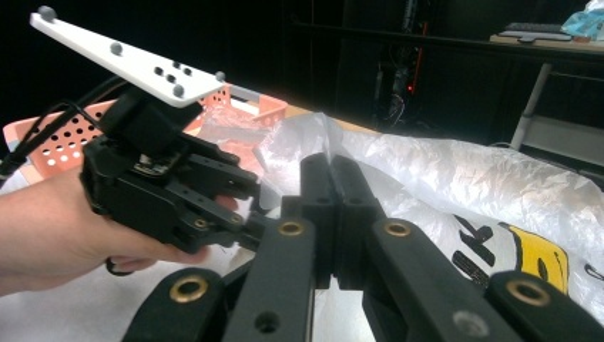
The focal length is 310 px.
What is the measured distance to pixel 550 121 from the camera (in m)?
1.357

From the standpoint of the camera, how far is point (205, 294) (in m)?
0.056

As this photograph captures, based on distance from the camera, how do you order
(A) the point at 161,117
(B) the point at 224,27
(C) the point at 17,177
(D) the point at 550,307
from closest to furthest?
(D) the point at 550,307
(A) the point at 161,117
(C) the point at 17,177
(B) the point at 224,27

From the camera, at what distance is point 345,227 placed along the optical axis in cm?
8.0

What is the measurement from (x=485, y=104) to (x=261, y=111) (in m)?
1.499

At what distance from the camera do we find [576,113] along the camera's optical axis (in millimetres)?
1286

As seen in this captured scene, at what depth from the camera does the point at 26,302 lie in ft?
0.833

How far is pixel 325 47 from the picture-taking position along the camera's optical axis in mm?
1438

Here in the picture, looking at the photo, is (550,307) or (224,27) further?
(224,27)

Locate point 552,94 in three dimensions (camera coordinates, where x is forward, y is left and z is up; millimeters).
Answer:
(1316, -1073, 326)

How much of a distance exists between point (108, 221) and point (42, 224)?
0.038 meters

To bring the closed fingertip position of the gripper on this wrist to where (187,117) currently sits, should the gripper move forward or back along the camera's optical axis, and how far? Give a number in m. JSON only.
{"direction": "forward", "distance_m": 0.073}

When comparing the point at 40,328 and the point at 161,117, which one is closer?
the point at 161,117

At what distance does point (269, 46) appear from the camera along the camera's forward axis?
57.87 inches

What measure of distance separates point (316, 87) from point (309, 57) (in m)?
0.146

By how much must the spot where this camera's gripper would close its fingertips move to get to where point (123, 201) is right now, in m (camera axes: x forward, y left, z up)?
(0.045, 0.100, -0.009)

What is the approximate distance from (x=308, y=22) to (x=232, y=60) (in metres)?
0.390

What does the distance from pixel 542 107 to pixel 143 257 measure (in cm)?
168.1

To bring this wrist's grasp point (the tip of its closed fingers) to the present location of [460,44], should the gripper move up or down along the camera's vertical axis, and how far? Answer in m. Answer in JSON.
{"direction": "up", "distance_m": 0.395}

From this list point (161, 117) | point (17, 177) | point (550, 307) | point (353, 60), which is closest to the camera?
point (550, 307)

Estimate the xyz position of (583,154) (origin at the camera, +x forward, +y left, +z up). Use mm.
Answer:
(1326, -1215, 70)

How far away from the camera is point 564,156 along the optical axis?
1.371 metres

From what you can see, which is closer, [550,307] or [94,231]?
[550,307]

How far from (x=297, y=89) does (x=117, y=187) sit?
1.491 metres

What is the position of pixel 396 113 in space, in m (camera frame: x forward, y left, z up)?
(1.962, -0.603, 0.364)

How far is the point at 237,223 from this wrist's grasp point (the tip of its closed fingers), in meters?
0.080

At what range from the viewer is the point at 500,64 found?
1.445 m
